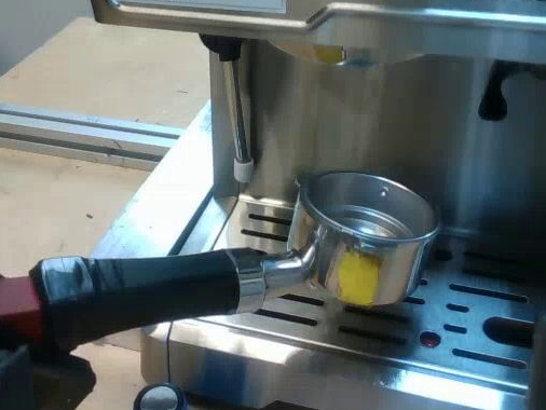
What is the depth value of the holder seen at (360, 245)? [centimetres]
About 25.8cm
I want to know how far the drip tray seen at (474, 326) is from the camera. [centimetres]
About 36.0cm
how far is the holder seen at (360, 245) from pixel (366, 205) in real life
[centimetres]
About 5.2cm
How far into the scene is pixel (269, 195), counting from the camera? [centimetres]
About 45.2cm
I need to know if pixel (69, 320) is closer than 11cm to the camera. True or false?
False
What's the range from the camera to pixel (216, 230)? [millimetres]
About 432mm
